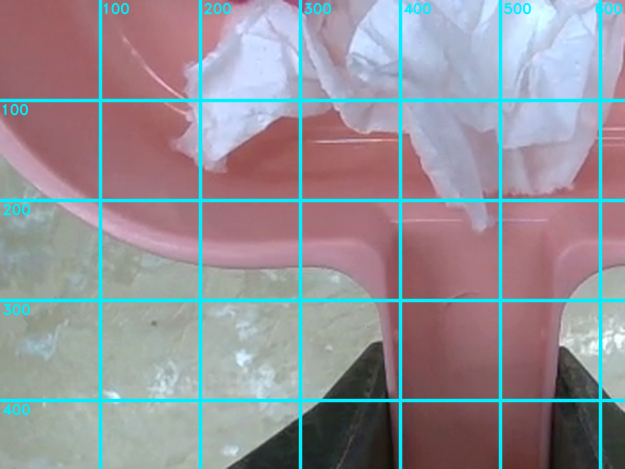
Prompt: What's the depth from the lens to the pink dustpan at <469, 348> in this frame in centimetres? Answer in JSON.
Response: {"answer_cm": 11.1}

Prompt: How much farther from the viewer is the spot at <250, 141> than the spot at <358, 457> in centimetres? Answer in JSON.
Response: {"answer_cm": 3.9}

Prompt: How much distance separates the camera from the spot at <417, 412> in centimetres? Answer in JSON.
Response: {"answer_cm": 11.5}

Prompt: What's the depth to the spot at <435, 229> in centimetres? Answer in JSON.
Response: {"answer_cm": 11.0}

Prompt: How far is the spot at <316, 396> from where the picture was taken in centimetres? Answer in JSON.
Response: {"answer_cm": 42.6}

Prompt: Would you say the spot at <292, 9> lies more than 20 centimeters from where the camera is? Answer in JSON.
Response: {"answer": false}

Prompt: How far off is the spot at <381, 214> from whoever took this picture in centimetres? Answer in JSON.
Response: {"answer_cm": 11.3}

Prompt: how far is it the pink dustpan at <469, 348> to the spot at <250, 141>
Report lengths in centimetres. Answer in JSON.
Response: {"answer_cm": 4.9}

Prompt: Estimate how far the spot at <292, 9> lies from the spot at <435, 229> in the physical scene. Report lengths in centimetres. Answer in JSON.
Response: {"answer_cm": 4.1}

